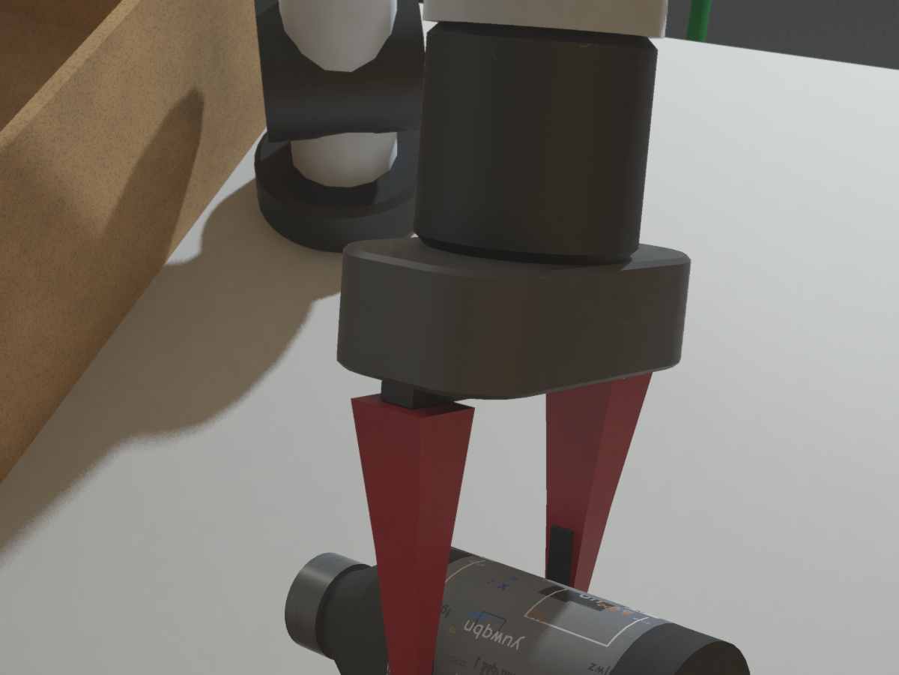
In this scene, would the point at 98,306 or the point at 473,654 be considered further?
the point at 98,306

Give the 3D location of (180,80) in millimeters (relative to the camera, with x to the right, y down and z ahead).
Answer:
(-148, -141, 838)

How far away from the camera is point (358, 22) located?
78.6 cm

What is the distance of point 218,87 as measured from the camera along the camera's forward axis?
88.5cm

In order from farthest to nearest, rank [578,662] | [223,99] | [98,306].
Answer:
[223,99]
[98,306]
[578,662]

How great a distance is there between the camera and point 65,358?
802mm

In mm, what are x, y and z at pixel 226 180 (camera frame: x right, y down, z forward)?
(-136, -96, 933)

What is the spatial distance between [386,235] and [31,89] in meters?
0.274

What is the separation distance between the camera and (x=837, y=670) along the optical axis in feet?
2.325

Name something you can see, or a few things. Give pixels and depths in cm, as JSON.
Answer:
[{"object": "bottle", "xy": [497, 625], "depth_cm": 39.8}]

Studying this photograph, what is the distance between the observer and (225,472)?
782mm

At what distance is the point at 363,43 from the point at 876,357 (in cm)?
32.8

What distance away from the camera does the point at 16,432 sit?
775 mm

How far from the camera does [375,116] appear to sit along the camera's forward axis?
83.4 cm

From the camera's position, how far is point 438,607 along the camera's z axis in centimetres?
39.4

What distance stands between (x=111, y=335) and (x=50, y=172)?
0.135m

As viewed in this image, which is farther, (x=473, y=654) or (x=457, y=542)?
(x=457, y=542)

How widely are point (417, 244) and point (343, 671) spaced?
12.5cm
